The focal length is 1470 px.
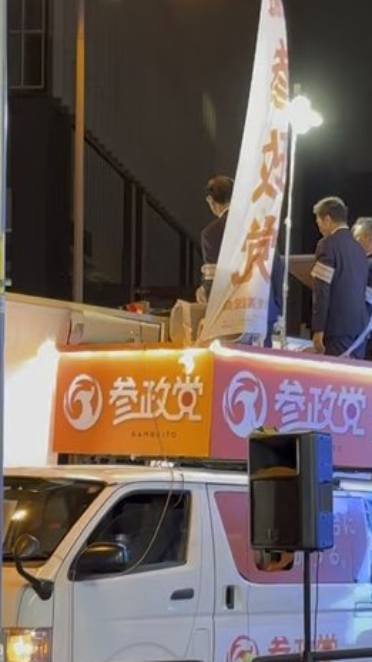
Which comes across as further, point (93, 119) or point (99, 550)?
point (93, 119)

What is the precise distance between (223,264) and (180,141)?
47.8 meters

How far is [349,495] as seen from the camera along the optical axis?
11331 millimetres

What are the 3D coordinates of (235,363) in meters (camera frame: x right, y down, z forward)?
(0.35, 0.22, 10.18)

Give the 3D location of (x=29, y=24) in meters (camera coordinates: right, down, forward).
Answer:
(-4.68, -9.12, 44.65)

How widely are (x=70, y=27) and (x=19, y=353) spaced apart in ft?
116

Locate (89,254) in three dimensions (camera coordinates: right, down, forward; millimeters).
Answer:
(-3083, -2414, 47016)

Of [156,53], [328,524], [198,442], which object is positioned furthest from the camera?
[156,53]

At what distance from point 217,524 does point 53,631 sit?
66.6 inches

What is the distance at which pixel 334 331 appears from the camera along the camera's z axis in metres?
12.1

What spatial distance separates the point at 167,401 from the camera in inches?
404

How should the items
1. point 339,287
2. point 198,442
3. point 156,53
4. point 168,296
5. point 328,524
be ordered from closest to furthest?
point 328,524
point 198,442
point 339,287
point 168,296
point 156,53

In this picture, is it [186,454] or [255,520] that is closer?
[255,520]

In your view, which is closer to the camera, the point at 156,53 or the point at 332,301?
the point at 332,301

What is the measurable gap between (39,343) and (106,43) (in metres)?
37.6

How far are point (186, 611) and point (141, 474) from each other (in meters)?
0.96

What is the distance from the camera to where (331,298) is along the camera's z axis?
12.1m

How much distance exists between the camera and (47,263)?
149 ft

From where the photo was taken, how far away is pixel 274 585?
10.4 metres

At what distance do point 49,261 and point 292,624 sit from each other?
116 ft

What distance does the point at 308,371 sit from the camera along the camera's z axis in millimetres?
10773

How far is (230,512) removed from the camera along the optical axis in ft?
33.5

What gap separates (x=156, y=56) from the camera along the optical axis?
54.0m
